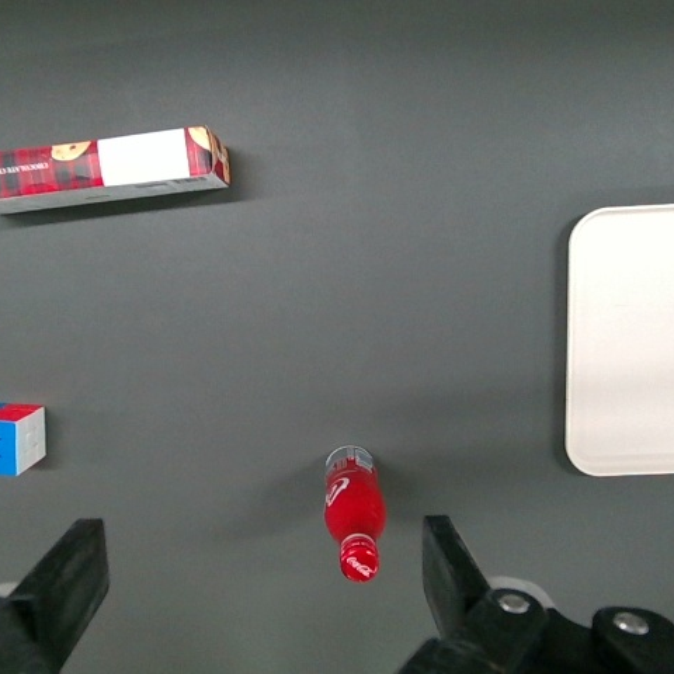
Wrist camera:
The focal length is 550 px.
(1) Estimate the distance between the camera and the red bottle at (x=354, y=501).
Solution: Roughly 44.5 centimeters.
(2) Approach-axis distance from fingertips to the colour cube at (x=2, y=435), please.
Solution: Roughly 34.2 centimeters.
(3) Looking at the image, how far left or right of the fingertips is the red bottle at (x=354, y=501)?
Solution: Right: 5.8 centimeters.
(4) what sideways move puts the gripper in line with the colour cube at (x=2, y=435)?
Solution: Left: 26.9 centimeters.
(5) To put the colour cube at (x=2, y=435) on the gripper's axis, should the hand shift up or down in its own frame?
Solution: Down.
